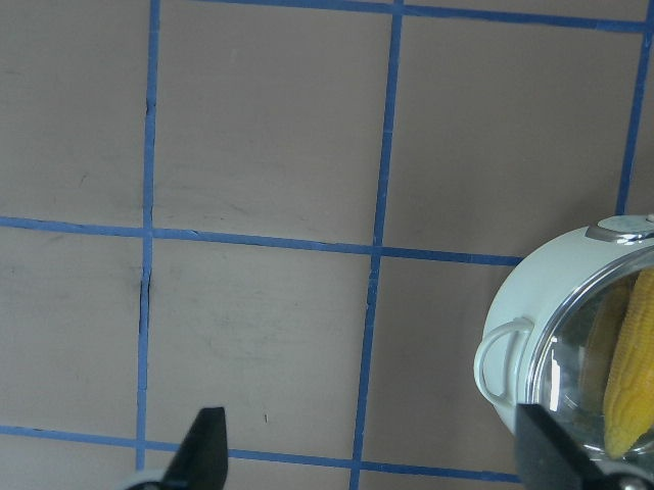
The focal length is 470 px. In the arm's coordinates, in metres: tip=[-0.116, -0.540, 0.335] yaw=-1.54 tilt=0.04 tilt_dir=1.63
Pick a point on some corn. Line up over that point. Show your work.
Corn: pixel (629, 387)
Spot straight below the gripper: (355, 267)
Error right in the image ≈ 0.237 m
Error up in the image ≈ -0.092 m
Image right, in the arm's axes = (cos(yaw), sin(yaw)) = (cos(-1.54), sin(-1.54)) = (0.031, -1.000)
Image up, in the arm's axes = (-sin(yaw), cos(yaw)) = (1.000, 0.031)
Move = error right × image right + error up × image up = 0.237 × (0.031, -1.000) + (-0.092) × (1.000, 0.031) = (-0.085, -0.240) m
Goal = tip + move = (-0.116, -0.540) + (-0.085, -0.240) = (-0.201, -0.780) m
Length of the move = √((-0.085)² + (-0.240)²) = 0.255 m
Lined up to begin with (within 0.02 m)? 0.255 ≥ 0.02, so no
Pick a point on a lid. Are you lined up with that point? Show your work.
Lid: pixel (591, 370)
Spot straight below the gripper: (355, 267)
Error right in the image ≈ 0.231 m
Error up in the image ≈ -0.097 m
Image right, in the arm's axes = (cos(yaw), sin(yaw)) = (cos(-1.54), sin(-1.54)) = (0.031, -1.000)
Image up, in the arm's axes = (-sin(yaw), cos(yaw)) = (1.000, 0.031)
Move = error right × image right + error up × image up = 0.231 × (0.031, -1.000) + (-0.097) × (1.000, 0.031) = (-0.090, -0.234) m
Goal = tip + move = (-0.116, -0.540) + (-0.090, -0.234) = (-0.206, -0.774) m
Length of the move = √((-0.090)² + (-0.234)²) = 0.251 m
Lined up (within 0.02 m)? 0.251 ≥ 0.02, so no
